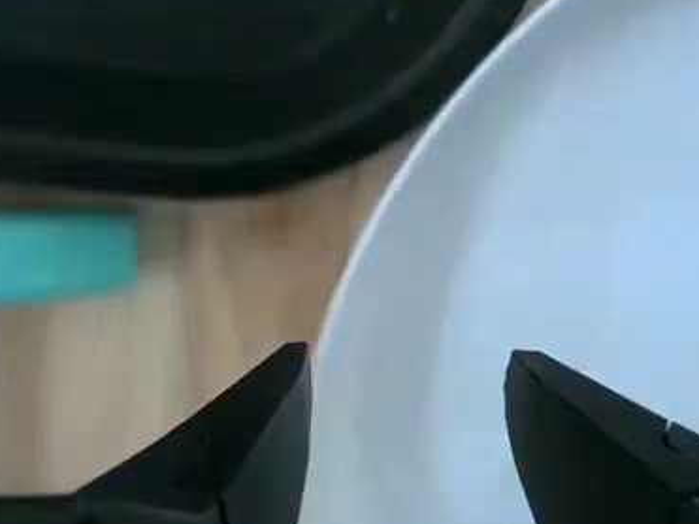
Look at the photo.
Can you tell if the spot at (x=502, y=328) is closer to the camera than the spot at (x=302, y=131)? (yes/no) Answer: no
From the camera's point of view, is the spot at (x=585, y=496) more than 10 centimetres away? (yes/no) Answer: no
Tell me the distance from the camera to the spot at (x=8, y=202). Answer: It's about 12.6 centimetres away.
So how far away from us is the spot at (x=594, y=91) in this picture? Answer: Close to 14.0 centimetres.
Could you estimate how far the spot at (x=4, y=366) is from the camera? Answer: 14.0 centimetres.
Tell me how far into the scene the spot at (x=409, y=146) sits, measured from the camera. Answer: The depth is 13.7 centimetres.
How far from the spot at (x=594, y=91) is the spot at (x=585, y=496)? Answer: I'd say 9.8 centimetres.
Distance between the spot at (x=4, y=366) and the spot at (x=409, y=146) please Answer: My estimate is 10.5 centimetres.
